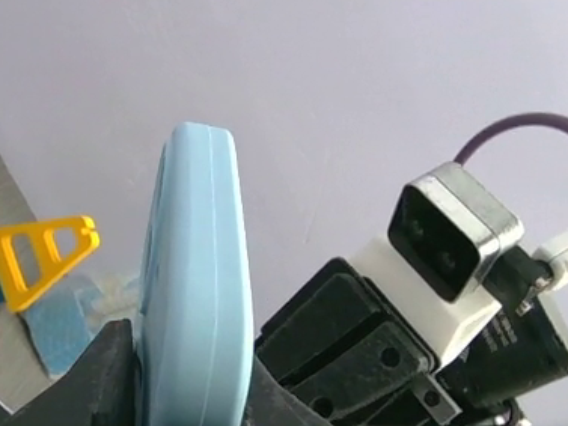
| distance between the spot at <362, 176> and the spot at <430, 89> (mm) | 129 |
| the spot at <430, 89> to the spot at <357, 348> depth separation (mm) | 554 |
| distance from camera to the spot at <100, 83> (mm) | 824 |
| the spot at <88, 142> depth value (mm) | 846 |
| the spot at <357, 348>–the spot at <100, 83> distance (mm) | 658 |
